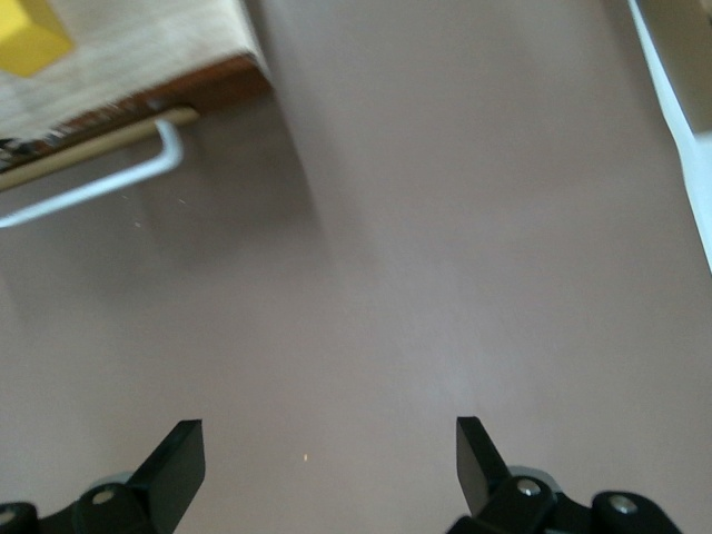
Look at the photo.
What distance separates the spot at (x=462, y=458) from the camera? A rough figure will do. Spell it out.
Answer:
fourteen centimetres
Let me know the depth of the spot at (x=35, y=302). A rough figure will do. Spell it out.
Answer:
forty-seven centimetres
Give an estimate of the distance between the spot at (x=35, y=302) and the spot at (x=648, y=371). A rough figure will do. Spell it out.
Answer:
sixty-seven centimetres
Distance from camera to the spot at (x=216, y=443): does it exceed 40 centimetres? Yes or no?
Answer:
yes
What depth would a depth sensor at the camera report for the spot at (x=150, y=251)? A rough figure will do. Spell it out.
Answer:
forty-six centimetres
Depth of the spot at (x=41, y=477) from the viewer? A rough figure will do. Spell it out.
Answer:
forty-eight centimetres
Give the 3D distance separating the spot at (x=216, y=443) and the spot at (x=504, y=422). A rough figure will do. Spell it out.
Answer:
thirty-two centimetres
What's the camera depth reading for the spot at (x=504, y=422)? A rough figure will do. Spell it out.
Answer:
forty-seven centimetres
